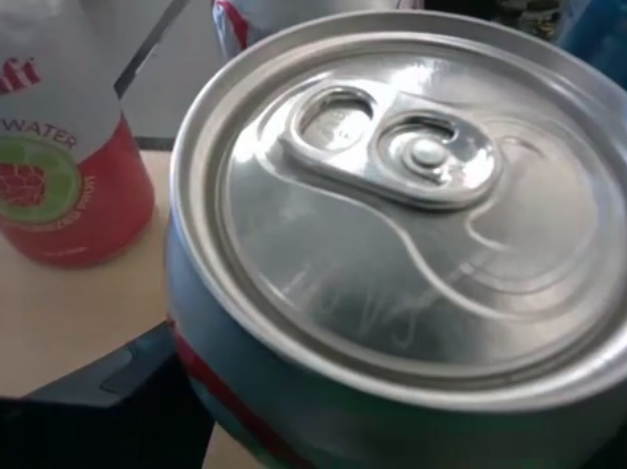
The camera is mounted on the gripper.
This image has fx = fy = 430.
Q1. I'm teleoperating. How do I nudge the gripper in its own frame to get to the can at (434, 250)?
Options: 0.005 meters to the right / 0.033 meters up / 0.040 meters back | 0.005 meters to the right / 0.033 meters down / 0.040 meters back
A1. 0.005 meters to the right / 0.033 meters up / 0.040 meters back

